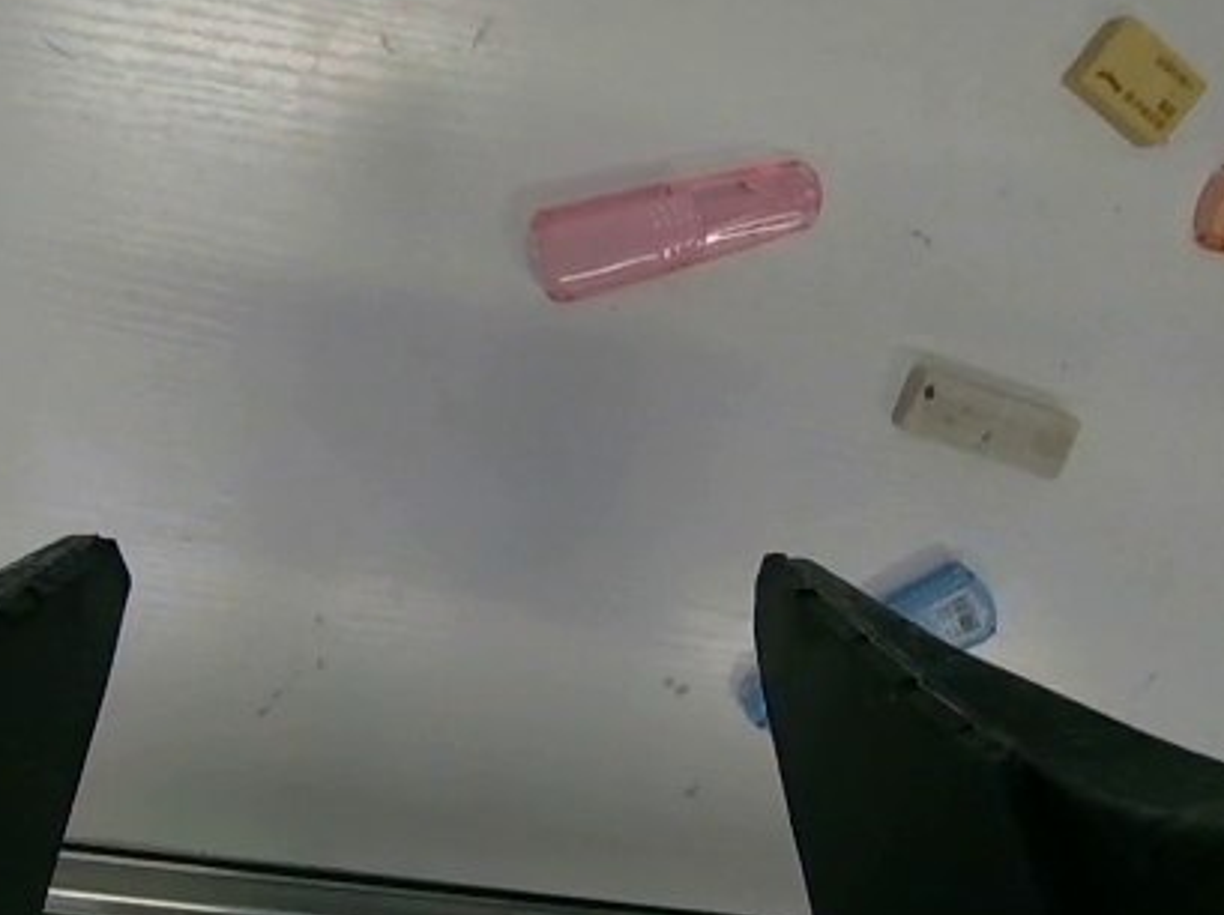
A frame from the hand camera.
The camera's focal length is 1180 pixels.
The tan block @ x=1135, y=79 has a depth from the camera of 0.331 m.
